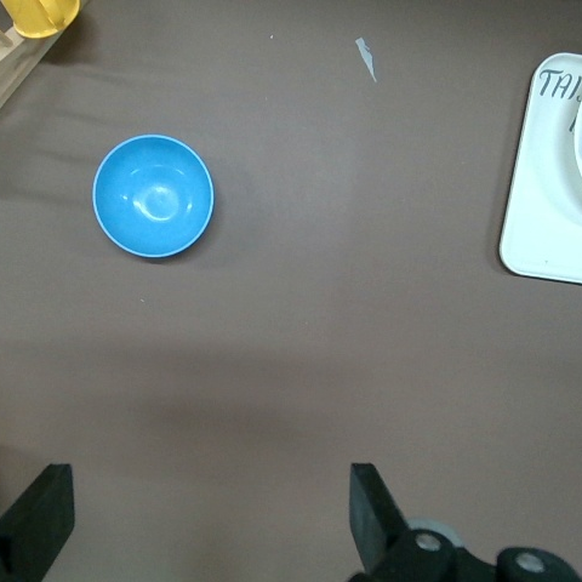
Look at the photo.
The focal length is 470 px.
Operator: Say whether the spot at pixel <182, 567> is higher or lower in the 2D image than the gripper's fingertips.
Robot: Lower
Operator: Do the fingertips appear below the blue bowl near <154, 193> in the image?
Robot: Yes
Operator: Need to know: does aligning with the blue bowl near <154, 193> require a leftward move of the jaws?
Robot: Yes
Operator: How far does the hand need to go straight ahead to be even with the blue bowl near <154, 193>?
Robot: Approx. 413 millimetres
